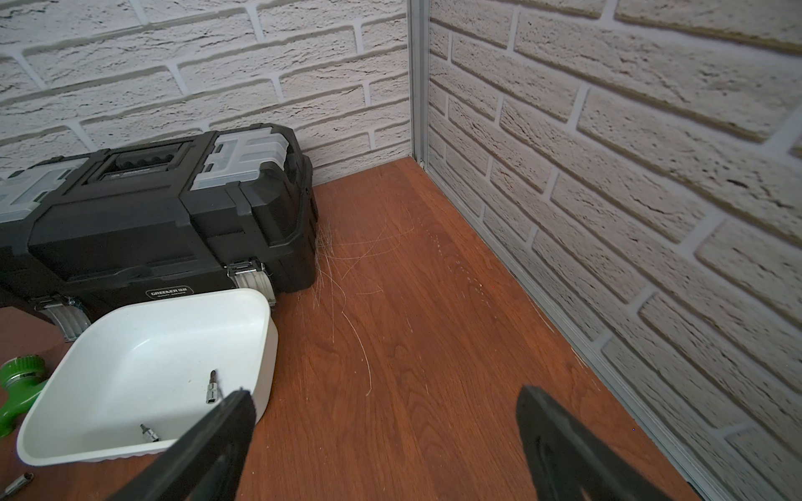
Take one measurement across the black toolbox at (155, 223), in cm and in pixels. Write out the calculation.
Real size ≈ 21.8 cm
Edges: (148, 143), (163, 298)
Size in the image = √((163 - 148)² + (298 - 143)²) = 156 px
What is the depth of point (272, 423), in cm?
32.4
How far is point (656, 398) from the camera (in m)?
0.32
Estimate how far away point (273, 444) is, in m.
0.31
